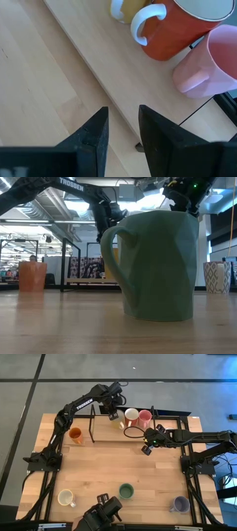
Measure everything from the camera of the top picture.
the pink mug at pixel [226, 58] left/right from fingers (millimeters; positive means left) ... -175
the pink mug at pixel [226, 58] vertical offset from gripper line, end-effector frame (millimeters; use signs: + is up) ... 14
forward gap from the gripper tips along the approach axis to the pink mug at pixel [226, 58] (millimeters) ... 152
